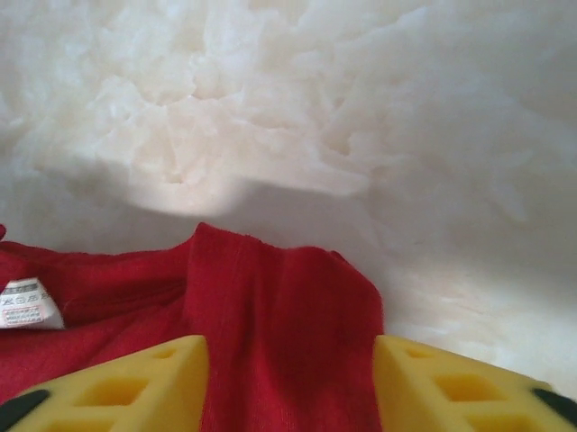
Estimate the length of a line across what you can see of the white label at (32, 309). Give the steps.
True span ≈ 2.0 cm
Endpoints: (32, 278), (32, 328)
Apparent span = 328 - 278 = 50 px
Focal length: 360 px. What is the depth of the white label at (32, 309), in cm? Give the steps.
Distance from the camera = focal length × true span / apparent span = 360 × 2.0 / 50 = 14.4 cm
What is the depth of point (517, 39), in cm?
12.7
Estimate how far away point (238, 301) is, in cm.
12.5
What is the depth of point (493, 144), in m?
0.130
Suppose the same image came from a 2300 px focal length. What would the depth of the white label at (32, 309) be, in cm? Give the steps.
Distance from the camera = focal length × true span / apparent span = 2300 × 2.0 / 50 = 92.0 cm
